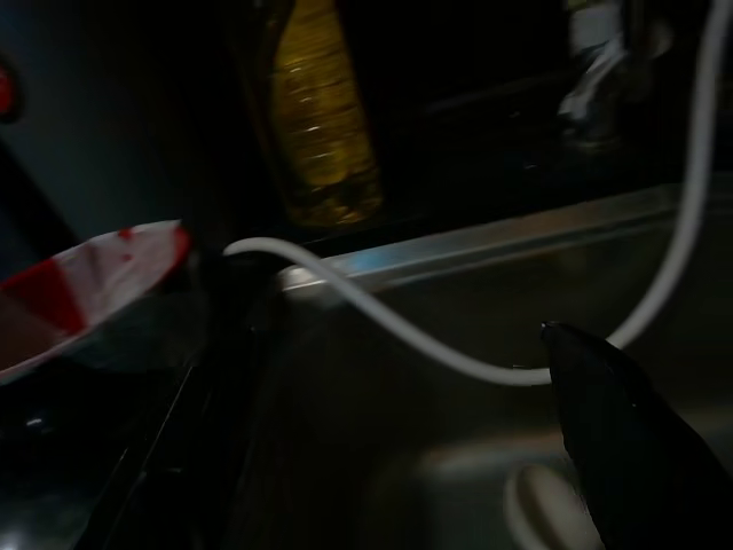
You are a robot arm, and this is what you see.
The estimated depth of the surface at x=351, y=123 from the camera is 34.3 centimetres.
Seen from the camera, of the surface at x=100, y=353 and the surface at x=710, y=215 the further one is the surface at x=710, y=215.
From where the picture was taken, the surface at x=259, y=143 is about 37.4 centimetres away.
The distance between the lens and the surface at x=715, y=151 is 31.5 centimetres.
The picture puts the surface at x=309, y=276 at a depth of 35.4 centimetres.
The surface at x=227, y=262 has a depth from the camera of 35.8 centimetres.
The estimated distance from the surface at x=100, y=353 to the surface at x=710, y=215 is 35.9 centimetres.
